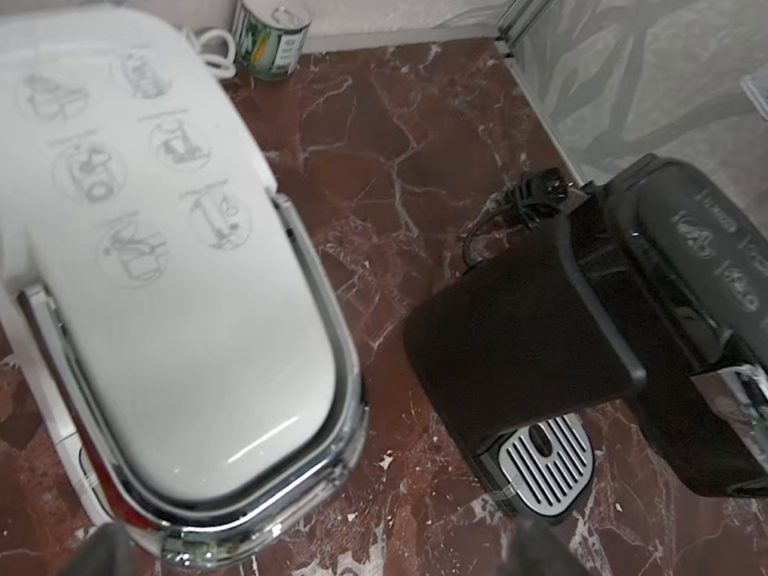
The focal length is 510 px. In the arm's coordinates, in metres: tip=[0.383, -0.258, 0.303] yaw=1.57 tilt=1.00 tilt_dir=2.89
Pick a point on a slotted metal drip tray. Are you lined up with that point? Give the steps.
Slotted metal drip tray: at (547, 476)
Going straight down, the gripper lands at: (239, 546)
Error right in the image ~ 0.310 m
Error up in the image ~ 0.048 m
Image right, in the arm's axes = (cos(yaw), sin(yaw)) = (cos(1.57), sin(1.57)) = (0.001, 1.000)
Image up, in the arm's axes = (-sin(yaw), cos(yaw)) = (-1.000, 0.001)
Move = error right * image right + error up * image up = 0.310 * (0.001, 1.000) + 0.048 * (-1.000, 0.001) = (-0.048, 0.310) m
Goal = tip + move = (0.383, -0.258) + (-0.048, 0.310) = (0.335, 0.052) m
Distance to move = sqrt((-0.048)**2 + 0.310**2) = 0.314 m
Lined up (within 0.02 m)? 0.314 >= 0.02, so no
